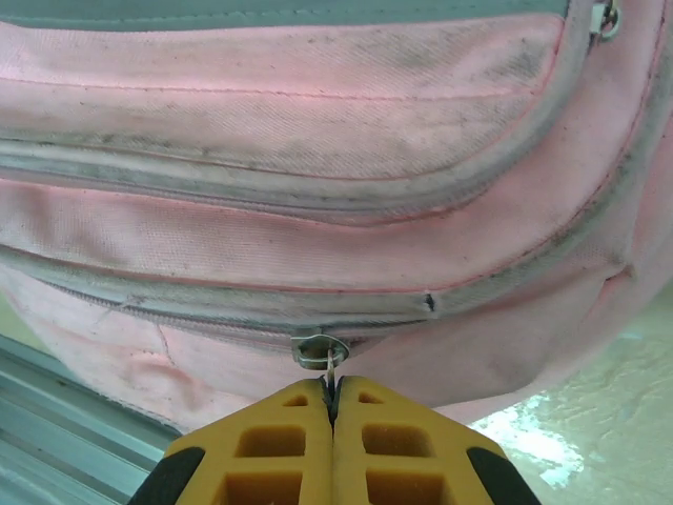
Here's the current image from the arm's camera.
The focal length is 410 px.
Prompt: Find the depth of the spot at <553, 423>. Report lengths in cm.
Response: 18.7 centimeters

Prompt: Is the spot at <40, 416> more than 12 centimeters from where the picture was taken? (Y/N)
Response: Y

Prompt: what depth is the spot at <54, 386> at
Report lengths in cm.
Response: 28.1 centimeters

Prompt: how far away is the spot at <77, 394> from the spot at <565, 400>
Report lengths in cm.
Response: 29.5 centimeters

